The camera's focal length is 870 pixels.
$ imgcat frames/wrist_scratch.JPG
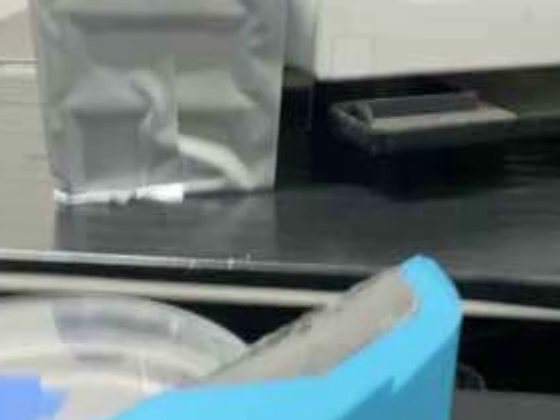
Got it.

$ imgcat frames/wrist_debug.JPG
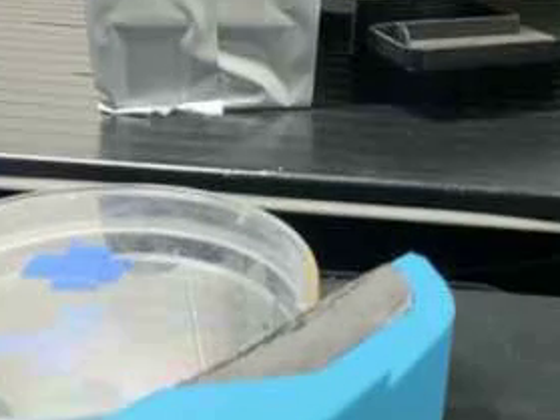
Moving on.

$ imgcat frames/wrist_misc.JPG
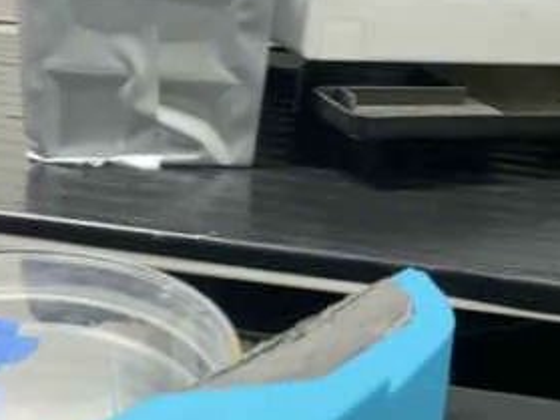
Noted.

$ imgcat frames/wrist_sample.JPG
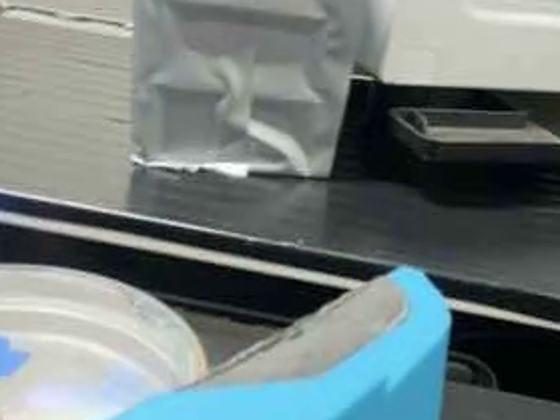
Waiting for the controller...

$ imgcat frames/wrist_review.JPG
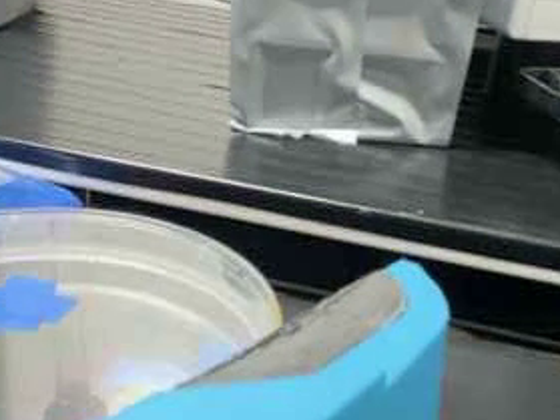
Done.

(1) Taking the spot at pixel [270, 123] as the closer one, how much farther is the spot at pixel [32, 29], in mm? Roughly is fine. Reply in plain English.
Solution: The front-to-back separation from the spot at pixel [270, 123] back to the spot at pixel [32, 29] is 115 mm.
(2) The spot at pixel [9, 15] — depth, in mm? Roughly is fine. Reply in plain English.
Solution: The spot at pixel [9, 15] appears at a camera distance of 453 mm.
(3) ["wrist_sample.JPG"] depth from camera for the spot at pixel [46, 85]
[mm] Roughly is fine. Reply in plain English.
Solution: Along the camera's viewing axis, the spot at pixel [46, 85] is 460 mm out.
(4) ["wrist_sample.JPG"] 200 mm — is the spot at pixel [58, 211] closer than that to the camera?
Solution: no
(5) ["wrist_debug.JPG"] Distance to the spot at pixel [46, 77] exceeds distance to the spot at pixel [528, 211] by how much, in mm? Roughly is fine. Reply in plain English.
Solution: Relative to the camera, the spot at pixel [46, 77] is deeper than the spot at pixel [528, 211] by 116 mm.
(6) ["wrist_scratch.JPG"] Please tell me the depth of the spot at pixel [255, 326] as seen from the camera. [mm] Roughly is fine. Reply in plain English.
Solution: The camera sees the spot at pixel [255, 326] at a depth of 300 mm.
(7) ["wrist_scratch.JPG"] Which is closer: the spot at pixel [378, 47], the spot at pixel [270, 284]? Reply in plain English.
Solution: Checking the spot at pixel [378, 47] against the spot at pixel [270, 284], the one with less depth is the spot at pixel [270, 284].
